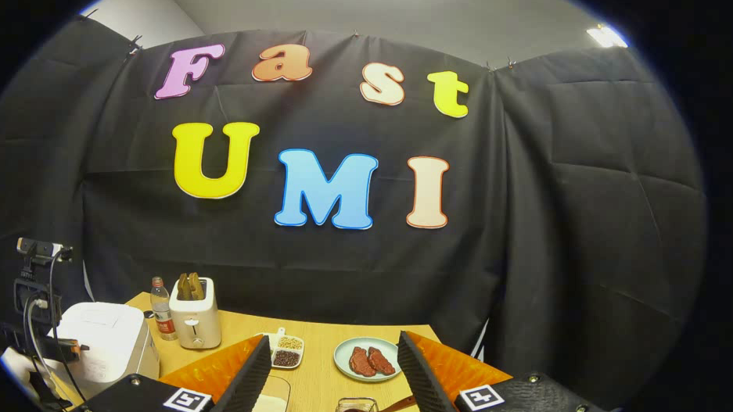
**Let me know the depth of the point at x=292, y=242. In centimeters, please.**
81.7 cm from the camera.

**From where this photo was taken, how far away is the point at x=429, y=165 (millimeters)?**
Roughly 914 mm from the viewpoint.

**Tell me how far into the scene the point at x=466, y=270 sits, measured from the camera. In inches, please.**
About 35.5 in from the camera.

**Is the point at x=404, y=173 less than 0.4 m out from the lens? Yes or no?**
no

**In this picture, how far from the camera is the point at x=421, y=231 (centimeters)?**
Looks like 90.8 cm.

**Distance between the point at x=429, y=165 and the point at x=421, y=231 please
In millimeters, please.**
They're about 279 mm apart.

